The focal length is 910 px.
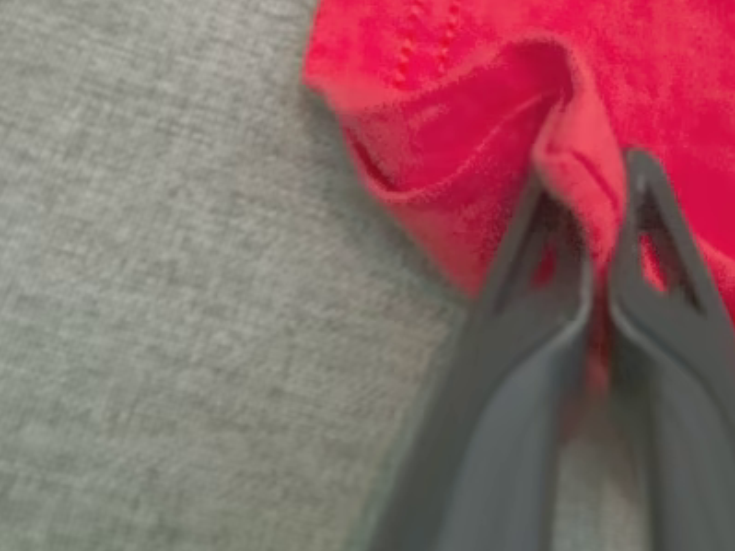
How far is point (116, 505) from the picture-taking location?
100 mm

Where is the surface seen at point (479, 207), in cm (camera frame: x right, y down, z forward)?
(1.3, -0.8, 10.6)

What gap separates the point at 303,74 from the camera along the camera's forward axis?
4.51 inches

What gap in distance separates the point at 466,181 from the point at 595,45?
1.22 inches

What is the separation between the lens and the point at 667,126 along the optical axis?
11.5 cm

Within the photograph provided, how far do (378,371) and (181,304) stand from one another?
0.075ft

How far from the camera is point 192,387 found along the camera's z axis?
0.342 feet

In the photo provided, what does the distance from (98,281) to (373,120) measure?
3.5 cm

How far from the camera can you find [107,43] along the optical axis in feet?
0.372

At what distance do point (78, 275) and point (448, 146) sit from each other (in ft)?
0.141

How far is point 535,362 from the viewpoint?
73 millimetres

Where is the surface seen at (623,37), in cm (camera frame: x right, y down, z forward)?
(3.6, -3.3, 11.9)

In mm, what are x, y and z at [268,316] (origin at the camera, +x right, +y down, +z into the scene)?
(-11, 4, 108)

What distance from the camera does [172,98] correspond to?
0.113m

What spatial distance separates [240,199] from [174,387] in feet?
0.073

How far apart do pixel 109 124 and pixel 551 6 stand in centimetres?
5.9

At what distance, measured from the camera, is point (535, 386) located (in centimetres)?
7.2

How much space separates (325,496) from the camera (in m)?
0.104
